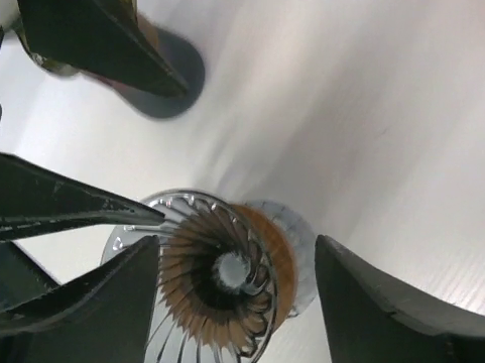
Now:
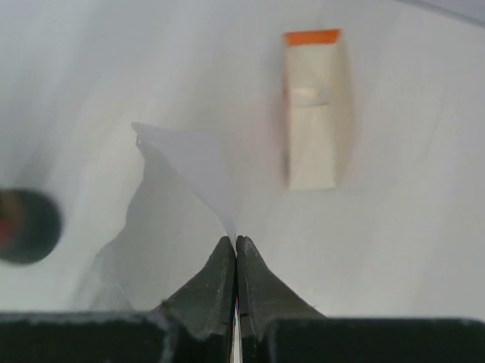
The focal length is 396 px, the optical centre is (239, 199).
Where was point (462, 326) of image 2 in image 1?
on the gripper
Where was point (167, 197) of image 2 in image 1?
[336, 50]
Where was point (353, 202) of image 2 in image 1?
out of view
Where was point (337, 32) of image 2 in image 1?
out of view
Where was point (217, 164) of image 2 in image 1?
[413, 7]
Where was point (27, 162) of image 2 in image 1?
[177, 6]
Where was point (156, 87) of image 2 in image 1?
out of view
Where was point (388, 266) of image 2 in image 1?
out of view
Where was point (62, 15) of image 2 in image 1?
out of view
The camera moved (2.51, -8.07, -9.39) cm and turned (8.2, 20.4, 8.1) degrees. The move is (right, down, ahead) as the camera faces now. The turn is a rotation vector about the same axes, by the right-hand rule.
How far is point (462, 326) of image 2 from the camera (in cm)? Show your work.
Match in image 1: it moves with the camera, so can't triangulate
Depth ≈ 3.4 cm
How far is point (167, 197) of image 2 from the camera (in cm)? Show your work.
Match in image 1: (336, 50)
Lens distortion: small
Corrected for the turn = (336, 50) rotated by (-8.2, -20.4, -8.1) degrees = (175, 112)
Shift in y = 112 − 197 = -85 px
Pixels from centre = 112 − 199 = -87 px
Depth = (focal length × move down − pixels from centre × move ahead) ÷ shift = (396 × (-8.07) − (-87) × (-9.39)) ÷ (-85) = (-3195.72 − 816.93) ÷ (-85) = -4012.65 ÷ (-85) = 47.2 cm
